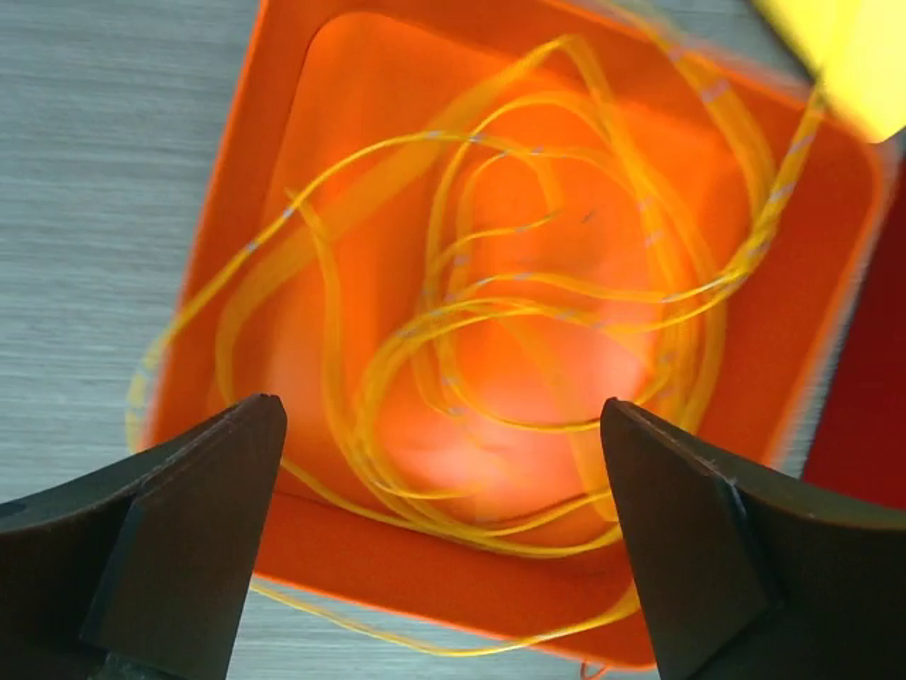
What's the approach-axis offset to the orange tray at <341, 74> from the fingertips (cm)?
11.8 cm.
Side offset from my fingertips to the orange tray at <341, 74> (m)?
0.036 m to the left.
